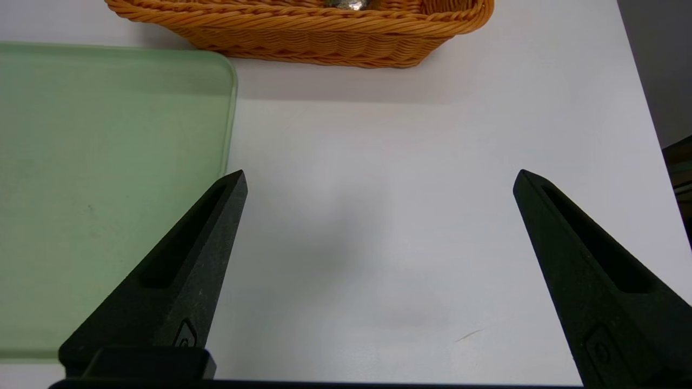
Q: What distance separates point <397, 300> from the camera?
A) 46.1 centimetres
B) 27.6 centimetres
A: B
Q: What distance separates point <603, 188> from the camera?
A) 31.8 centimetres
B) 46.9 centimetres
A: A
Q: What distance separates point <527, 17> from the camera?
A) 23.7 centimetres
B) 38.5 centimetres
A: B
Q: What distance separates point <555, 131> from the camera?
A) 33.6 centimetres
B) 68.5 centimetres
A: A
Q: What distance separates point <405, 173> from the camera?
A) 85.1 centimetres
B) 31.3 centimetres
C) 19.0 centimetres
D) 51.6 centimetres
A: B
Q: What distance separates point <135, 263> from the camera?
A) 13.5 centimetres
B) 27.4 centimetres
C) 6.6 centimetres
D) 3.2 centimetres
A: B
